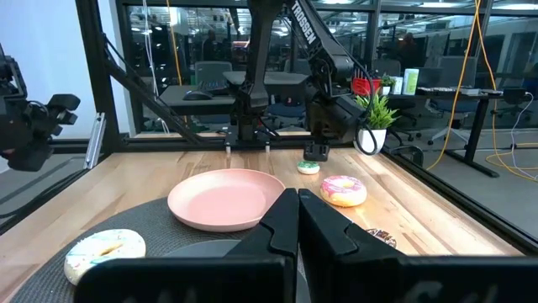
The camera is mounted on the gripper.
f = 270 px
Assuming camera axes x forward, y left, z up, what's the position vector of the donut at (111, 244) with respect to the gripper fingertips, in m?
=> (0.224, 0.208, -0.094)
